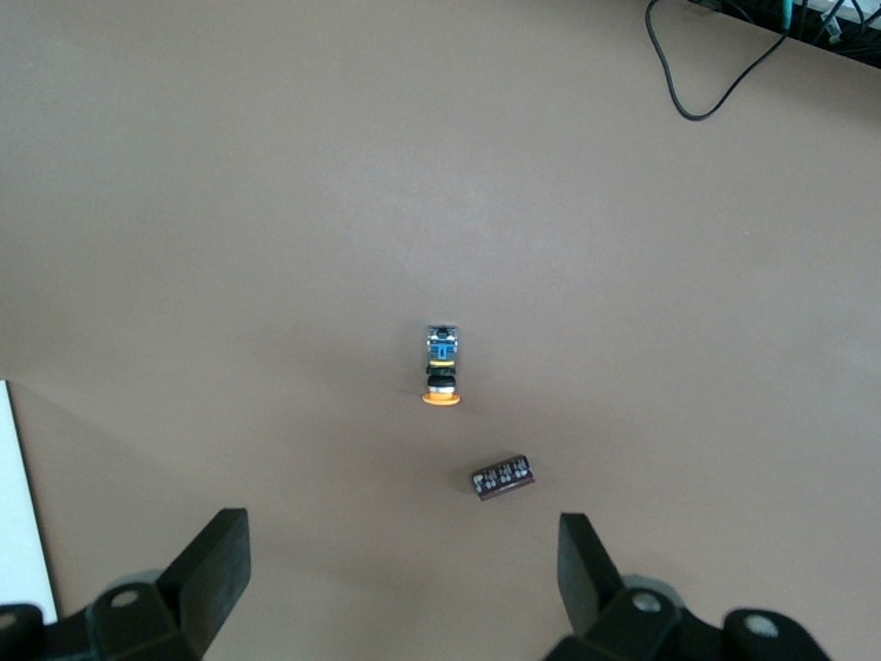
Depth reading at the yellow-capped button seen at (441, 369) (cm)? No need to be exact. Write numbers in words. Fifty-four centimetres.
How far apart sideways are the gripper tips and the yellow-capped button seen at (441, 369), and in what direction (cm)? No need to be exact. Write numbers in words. One centimetre to the right.
